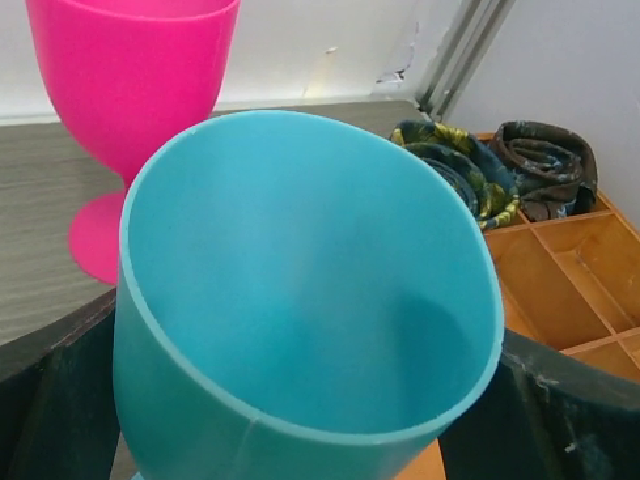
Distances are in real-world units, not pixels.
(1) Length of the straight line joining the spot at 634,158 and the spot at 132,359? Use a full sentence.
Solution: The Euclidean distance from the spot at 634,158 to the spot at 132,359 measures 399 millimetres.
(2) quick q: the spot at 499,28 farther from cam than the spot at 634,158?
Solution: Yes.
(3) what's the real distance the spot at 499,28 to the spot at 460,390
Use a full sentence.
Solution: A straight line from the spot at 499,28 to the spot at 460,390 would be 439 millimetres long.
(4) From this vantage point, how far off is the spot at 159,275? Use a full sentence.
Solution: The spot at 159,275 is at a depth of 117 millimetres.
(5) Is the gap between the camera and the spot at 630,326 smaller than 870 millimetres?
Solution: Yes.
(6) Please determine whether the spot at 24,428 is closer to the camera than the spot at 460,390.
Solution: Yes.
